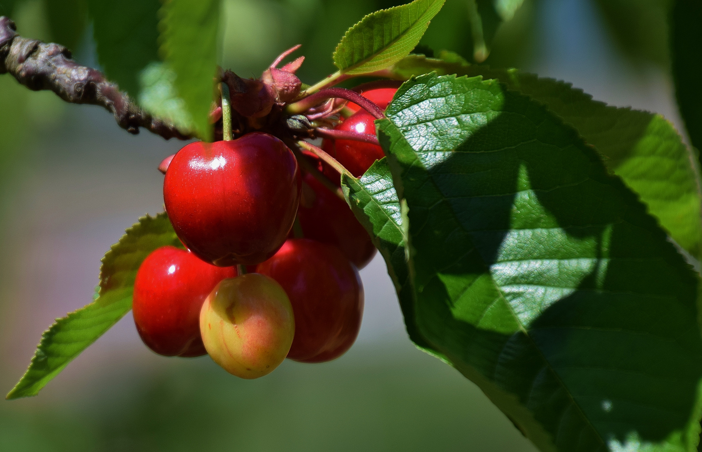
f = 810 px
(1) Need depth of the ripe red cherry near (232, 198) from the camera. In centimeters, please.
Solution: ~12.5 cm
(2) distance from the ripe red cherry near (232, 198) to the unripe yellow cherry near (248, 325) in centimeters?
Solution: ~2.1 cm
(3) I want to know how far the cherry tree leaf near (100, 307) is from the camera. In centimeters, please.
Solution: ~15.5 cm
(4) Out of point (226, 254) and point (146, 51), which is closer in?
Solution: point (146, 51)
(5) How much distance separates the camera from the unripe yellow cherry near (248, 325) in centimeters?
Solution: ~13.0 cm
(6) what is distance between the cherry tree leaf near (100, 307) and point (452, 189)
In centimeters, please.
Solution: ~7.3 cm
(7) does point (185, 196) sit further than 20 cm away from the lens
Solution: no
